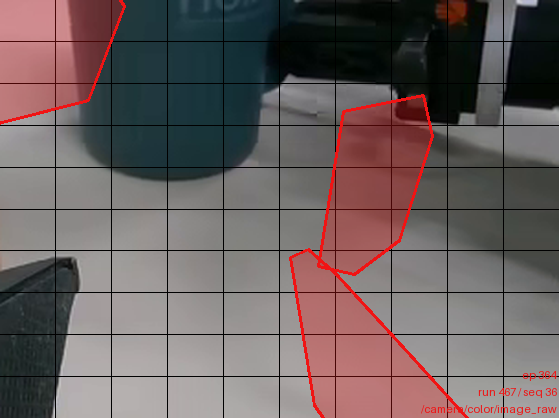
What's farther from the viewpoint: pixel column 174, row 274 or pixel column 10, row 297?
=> pixel column 174, row 274
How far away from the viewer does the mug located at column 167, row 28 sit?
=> about 24.4 cm
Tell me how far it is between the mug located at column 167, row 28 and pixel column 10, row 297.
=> about 18.0 cm
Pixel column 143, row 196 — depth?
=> about 27.4 cm
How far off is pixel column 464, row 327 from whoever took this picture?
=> about 23.0 cm
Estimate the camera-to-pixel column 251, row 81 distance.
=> about 27.8 cm
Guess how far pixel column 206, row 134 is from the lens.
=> about 27.3 cm
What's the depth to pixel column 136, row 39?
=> about 24.7 cm
